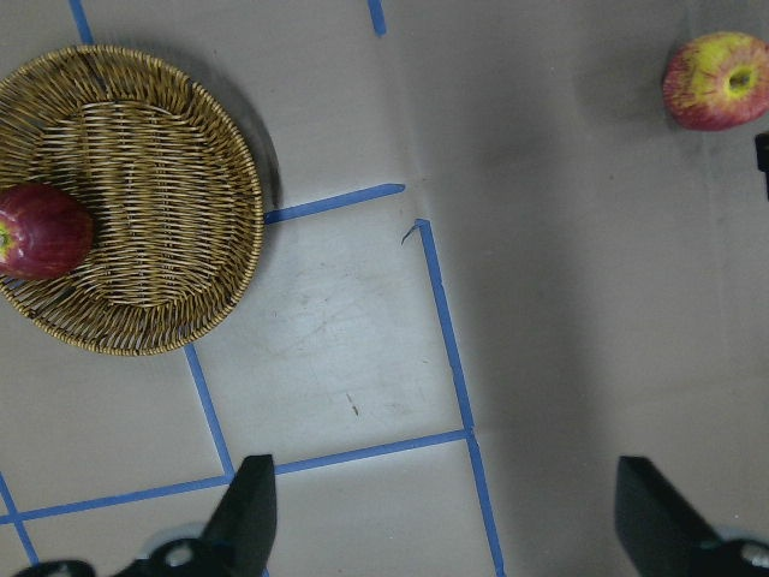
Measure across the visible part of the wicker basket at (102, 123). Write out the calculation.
Real size ≈ 24.4 cm
Edges: (131, 49), (131, 355)
Size in the image = 355 − 49 = 306 px
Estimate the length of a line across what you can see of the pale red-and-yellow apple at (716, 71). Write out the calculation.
Real size ≈ 6.6 cm
Edges: (716, 33), (716, 130)
Size in the image = 130 − 33 = 97 px
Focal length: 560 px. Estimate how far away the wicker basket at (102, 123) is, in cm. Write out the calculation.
Depth = focal length × real size ÷ size in the image = 560 × 24.4 ÷ 306 = 44.7 cm
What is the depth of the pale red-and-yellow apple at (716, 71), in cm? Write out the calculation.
Depth = focal length × real size ÷ size in the image = 560 × 6.6 ÷ 97 = 38.1 cm
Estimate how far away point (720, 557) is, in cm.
9.8
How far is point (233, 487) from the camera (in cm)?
12.6
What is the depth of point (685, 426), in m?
0.515
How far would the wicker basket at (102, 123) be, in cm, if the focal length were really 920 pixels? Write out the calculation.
Depth = focal length × real size ÷ size in the image = 920 × 24.4 ÷ 306 = 73.4 cm
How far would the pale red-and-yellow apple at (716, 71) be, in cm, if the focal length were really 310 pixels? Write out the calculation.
Depth = focal length × real size ÷ size in the image = 310 × 6.6 ÷ 97 = 21.1 cm
